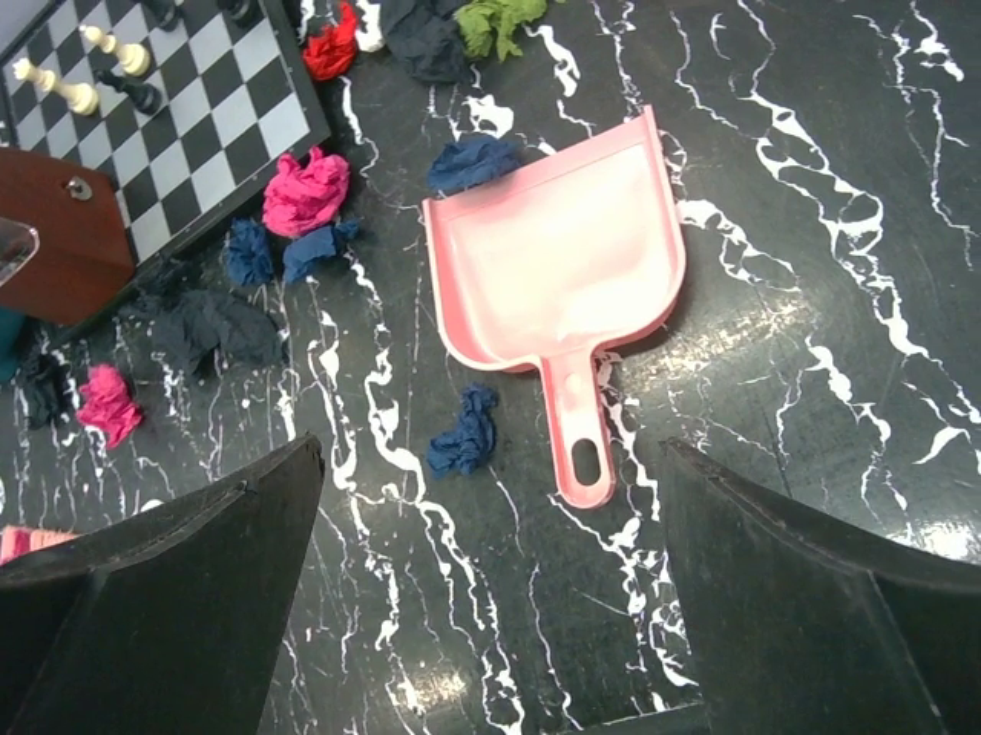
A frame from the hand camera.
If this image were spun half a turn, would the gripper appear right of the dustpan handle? Yes
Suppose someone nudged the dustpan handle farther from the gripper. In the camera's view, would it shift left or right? Right
